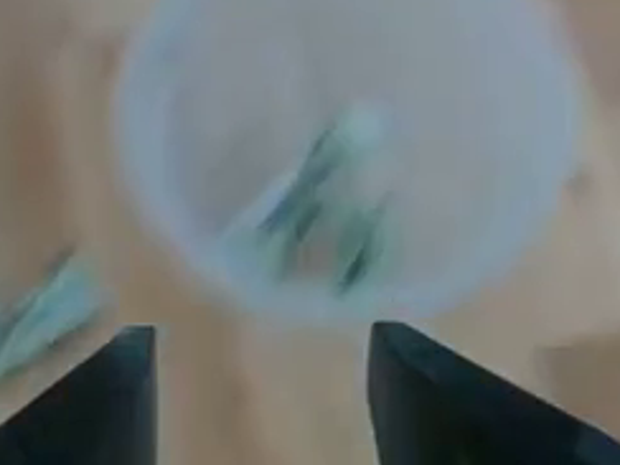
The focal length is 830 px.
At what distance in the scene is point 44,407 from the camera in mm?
77

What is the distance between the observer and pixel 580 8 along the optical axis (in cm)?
31.1

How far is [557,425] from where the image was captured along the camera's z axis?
0.079m

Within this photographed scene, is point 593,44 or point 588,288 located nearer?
point 588,288

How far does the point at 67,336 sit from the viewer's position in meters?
0.259

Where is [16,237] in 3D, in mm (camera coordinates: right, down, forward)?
(-100, 2, 269)

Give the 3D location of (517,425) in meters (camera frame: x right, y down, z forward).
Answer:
(0.019, 0.018, 0.079)

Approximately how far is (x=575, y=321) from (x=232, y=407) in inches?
4.39

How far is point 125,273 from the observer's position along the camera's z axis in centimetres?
26.8

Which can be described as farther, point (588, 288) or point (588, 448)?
point (588, 288)

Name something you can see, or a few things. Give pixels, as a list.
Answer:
- small round clear plastic cup [217,36]

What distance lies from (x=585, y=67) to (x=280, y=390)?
0.156 m

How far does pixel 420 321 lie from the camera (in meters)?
0.269

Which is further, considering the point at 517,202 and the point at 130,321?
the point at 517,202

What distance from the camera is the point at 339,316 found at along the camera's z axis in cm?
18.5

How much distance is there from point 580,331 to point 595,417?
0.087 ft

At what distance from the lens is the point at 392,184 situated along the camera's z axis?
283 millimetres

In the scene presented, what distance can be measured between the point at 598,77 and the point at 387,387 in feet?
0.765
